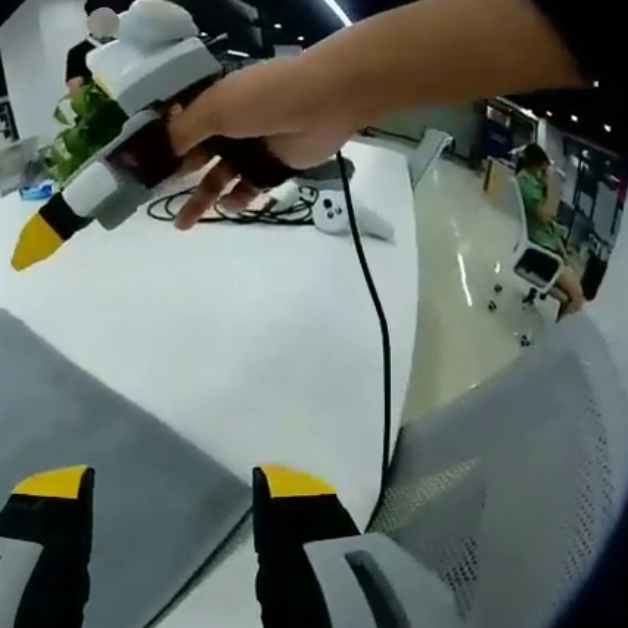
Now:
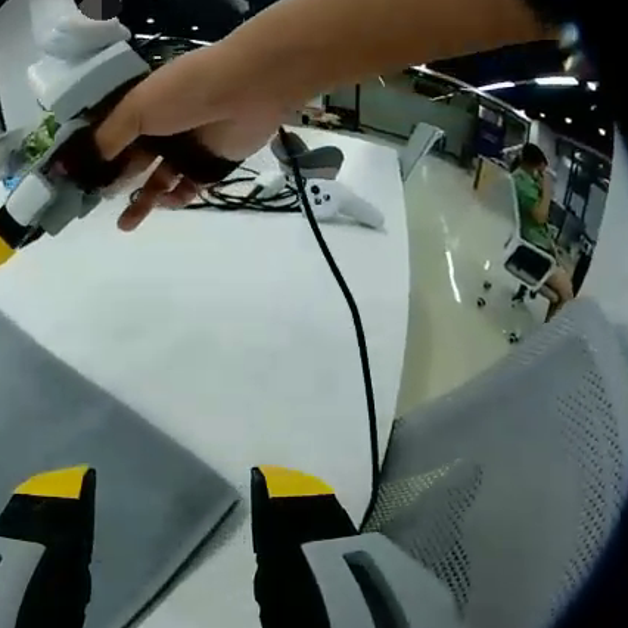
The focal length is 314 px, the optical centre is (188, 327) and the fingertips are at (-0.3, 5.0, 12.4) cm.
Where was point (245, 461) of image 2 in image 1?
[254, 463]
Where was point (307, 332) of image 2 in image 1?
[323, 342]
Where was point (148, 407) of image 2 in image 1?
[175, 418]
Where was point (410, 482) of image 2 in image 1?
[417, 487]
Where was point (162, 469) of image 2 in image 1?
[185, 476]
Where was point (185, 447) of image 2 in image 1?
[207, 454]
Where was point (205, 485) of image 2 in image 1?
[224, 490]
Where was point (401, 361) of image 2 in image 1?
[409, 369]
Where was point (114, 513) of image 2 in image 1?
[132, 517]
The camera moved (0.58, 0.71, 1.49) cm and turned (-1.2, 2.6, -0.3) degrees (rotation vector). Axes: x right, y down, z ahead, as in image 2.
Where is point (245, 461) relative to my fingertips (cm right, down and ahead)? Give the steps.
Match in image 1: (254, 463)
Lens distortion: too large to triangulate
Depth ~ 18.3 cm
Right of the camera ~ 3.6 cm
Down from the camera ~ 8.4 cm
Offset = (right, down, depth) - fingertips = (3.6, 8.4, 18.3) - (-0.3, 5.0, 12.4) = (3.9, 3.4, 5.9) cm
Between the fingers? no
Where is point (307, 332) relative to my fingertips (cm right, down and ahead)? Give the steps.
Match in image 1: (323, 342)
Lens distortion: small
Without the rotation = (323, 342) rotated by (1.2, -2.6, 0.3) degrees = (306, 336)
Disparity in y = 336 - 332 = 4 px, too small to triangulate
Depth ~ 26.1 cm
Right of the camera ~ 10.4 cm
Down from the camera ~ 0.4 cm
Offset = (right, down, depth) - fingertips = (10.4, 0.4, 26.1) - (-0.3, 5.0, 12.4) = (10.7, -4.6, 13.7) cm
Between the fingers? no
